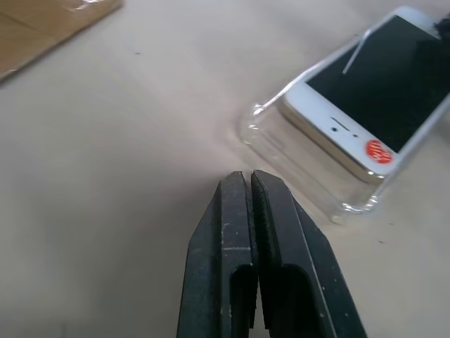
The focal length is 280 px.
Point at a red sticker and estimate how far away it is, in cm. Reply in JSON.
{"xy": [378, 154], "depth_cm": 11.4}
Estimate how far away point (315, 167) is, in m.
0.113
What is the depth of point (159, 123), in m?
0.113
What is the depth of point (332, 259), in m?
0.061
